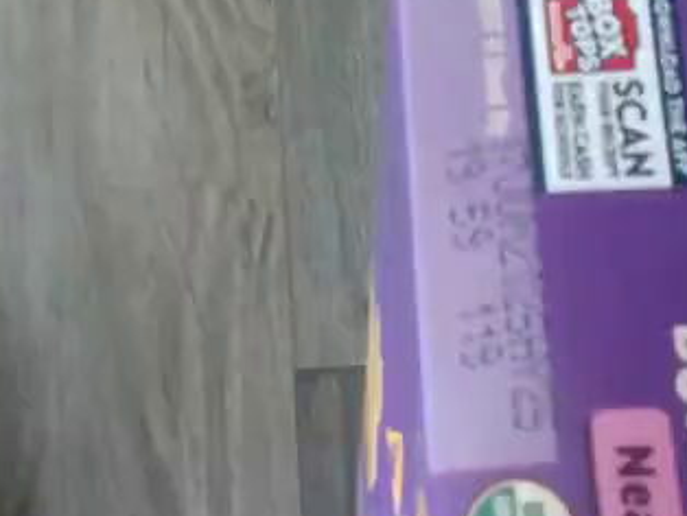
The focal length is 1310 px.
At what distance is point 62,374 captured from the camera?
541mm

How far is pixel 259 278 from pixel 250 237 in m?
0.018

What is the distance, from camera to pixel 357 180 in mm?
544

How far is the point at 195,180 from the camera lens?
1.798 ft

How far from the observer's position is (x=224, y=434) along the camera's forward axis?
0.534m

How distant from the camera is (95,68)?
0.556 metres

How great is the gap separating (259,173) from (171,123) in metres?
0.043

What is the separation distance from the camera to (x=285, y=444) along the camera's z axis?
20.95 inches

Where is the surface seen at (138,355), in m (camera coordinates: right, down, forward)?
(-0.084, 0.040, 0.540)

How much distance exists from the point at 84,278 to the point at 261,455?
104 mm

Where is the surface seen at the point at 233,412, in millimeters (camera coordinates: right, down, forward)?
(-45, 63, 535)

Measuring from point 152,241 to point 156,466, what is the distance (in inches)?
3.66

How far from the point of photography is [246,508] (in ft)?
1.738

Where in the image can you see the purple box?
[648, 436]

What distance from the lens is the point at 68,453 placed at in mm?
537
